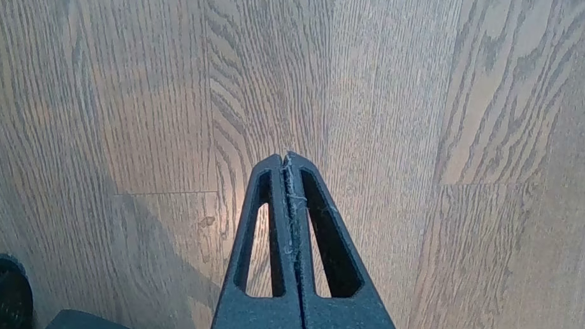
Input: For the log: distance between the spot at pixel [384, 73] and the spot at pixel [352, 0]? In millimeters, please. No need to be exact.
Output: 78mm.
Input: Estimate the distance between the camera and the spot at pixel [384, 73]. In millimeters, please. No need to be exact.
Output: 437mm.
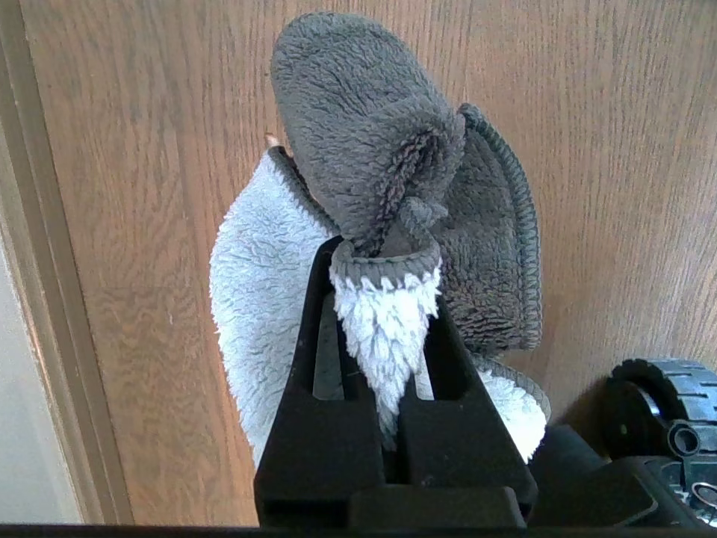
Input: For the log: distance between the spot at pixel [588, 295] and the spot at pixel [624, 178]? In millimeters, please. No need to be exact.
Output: 123mm.
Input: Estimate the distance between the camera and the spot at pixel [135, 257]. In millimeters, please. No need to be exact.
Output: 470mm.
